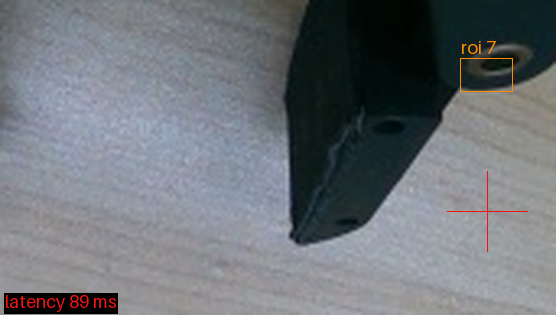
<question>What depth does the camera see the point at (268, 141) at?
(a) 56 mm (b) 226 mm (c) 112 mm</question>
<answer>c</answer>
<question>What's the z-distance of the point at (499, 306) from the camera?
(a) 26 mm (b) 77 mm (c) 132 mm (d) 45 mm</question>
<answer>c</answer>
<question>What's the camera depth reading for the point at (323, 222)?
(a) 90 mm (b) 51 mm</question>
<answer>a</answer>
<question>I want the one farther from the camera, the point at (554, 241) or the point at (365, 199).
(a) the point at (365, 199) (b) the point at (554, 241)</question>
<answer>b</answer>
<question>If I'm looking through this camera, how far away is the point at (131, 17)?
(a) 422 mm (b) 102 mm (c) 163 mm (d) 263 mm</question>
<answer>b</answer>
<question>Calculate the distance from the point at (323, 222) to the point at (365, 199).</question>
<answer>8 mm</answer>
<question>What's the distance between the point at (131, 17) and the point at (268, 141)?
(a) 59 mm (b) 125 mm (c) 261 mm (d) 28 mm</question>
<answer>d</answer>
